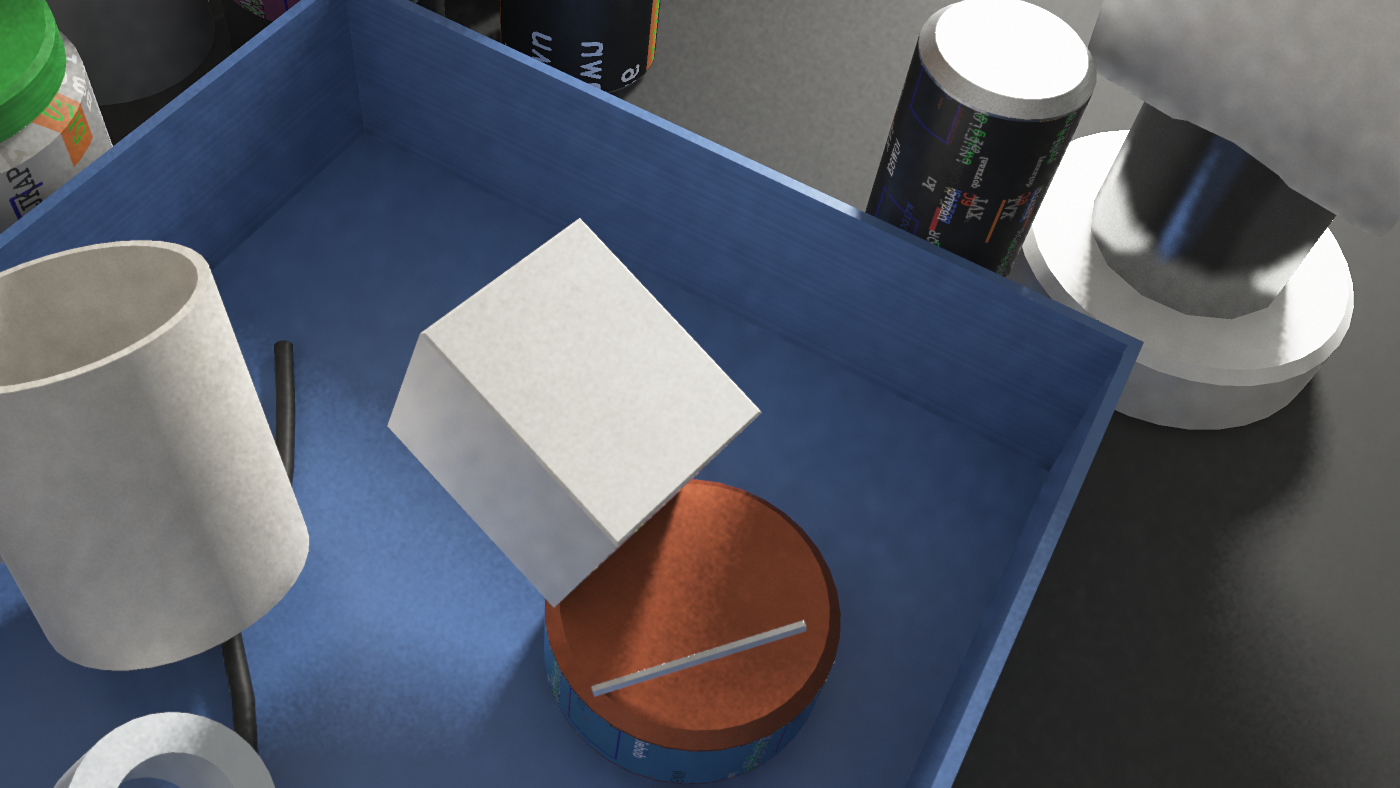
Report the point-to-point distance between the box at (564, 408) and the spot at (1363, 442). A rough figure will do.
approximately 32 cm
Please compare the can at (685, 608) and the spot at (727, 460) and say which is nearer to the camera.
the can at (685, 608)
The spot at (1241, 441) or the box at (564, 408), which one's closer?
the box at (564, 408)
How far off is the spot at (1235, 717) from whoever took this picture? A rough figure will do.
approximately 40 cm
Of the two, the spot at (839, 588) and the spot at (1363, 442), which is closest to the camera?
the spot at (839, 588)
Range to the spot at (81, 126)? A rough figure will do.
approximately 38 cm
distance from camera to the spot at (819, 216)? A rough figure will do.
approximately 41 cm
